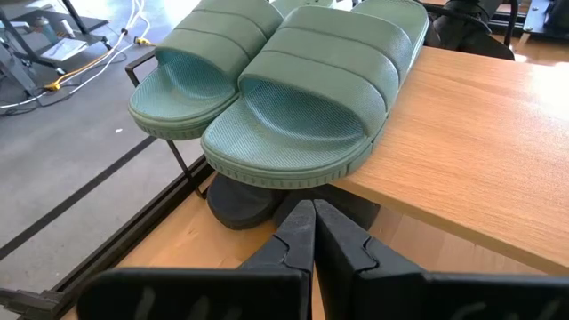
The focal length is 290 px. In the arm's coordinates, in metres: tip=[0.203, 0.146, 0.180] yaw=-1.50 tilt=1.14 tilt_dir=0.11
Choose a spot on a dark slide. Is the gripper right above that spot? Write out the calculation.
Dark slide: at (244, 200)
Where the gripper would land: (315, 273)
Gap right in the picture ≈ -0.073 m
Gap up in the picture ≈ 0.136 m
Picture right, in the arm's axes = (cos(yaw), sin(yaw)) = (cos(-1.50), sin(-1.50)) = (0.071, -0.997)
Picture up, in the arm's axes = (-sin(yaw), cos(yaw)) = (0.997, 0.071)
Move = gap right × picture right + gap up × picture up = -0.073 × (0.071, -0.997) + 0.136 × (0.997, 0.071) = (0.130, 0.082) m
Target = tip + move = (0.203, 0.146) + (0.130, 0.082) = (0.333, 0.228) m
Distance to move = √(0.130² + 0.082²) = 0.154 m
Lined up (within 0.02 m)? 0.154 ≥ 0.02, so no
